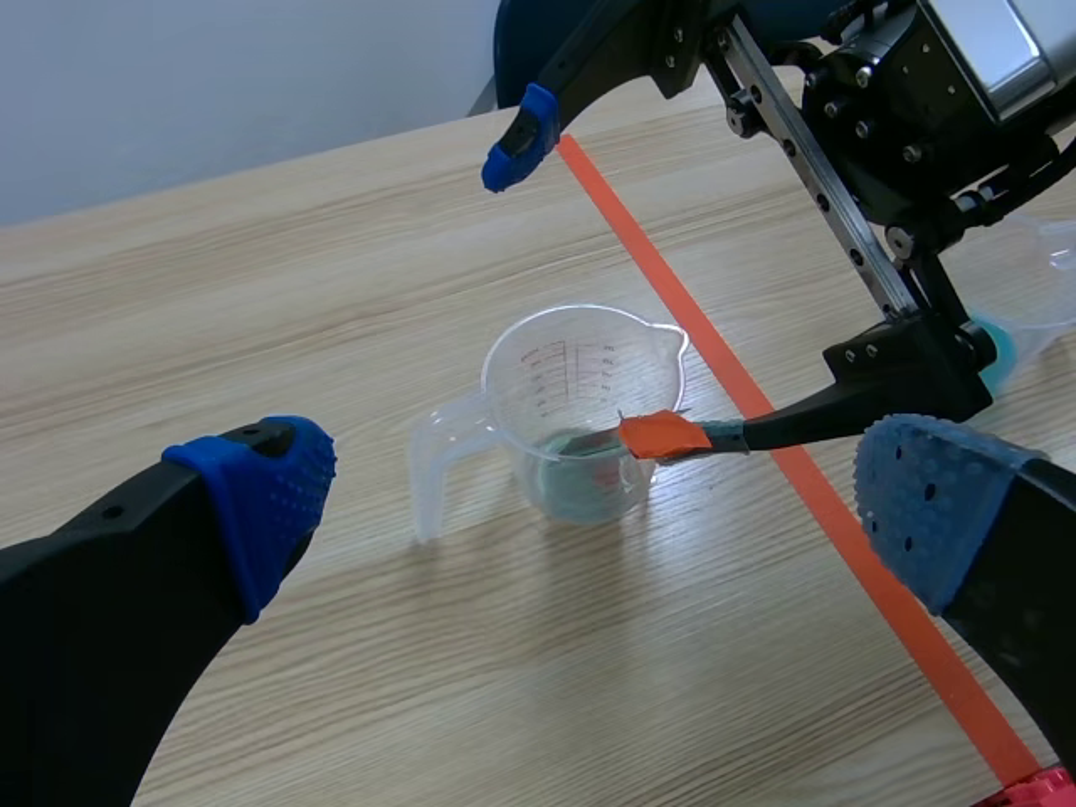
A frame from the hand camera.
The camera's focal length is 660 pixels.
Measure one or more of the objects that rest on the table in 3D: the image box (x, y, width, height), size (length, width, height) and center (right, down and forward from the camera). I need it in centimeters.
clear plastic measuring cup: [409, 304, 279, 237], [14.3, 7.9, 8.3], [0.0, 1.1, 34.3] cm

